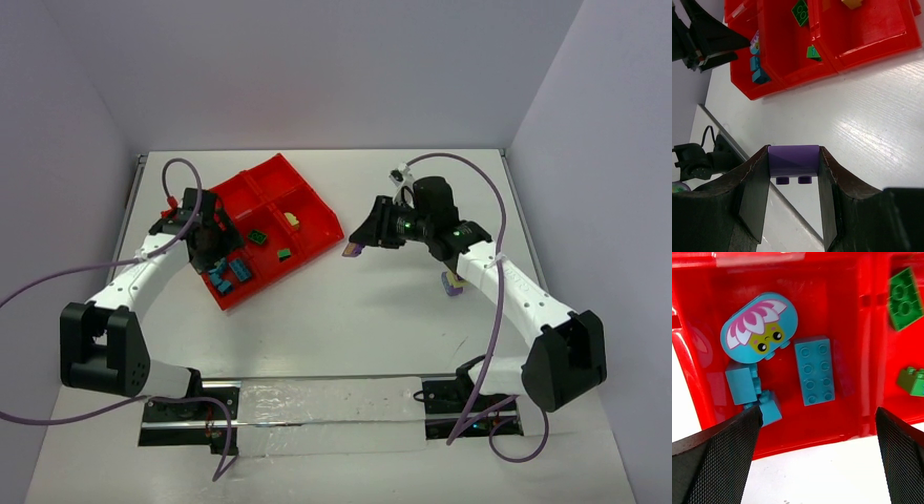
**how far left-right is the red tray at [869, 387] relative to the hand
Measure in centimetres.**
3.7 cm to the right

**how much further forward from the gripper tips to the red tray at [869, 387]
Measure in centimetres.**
2.2 cm

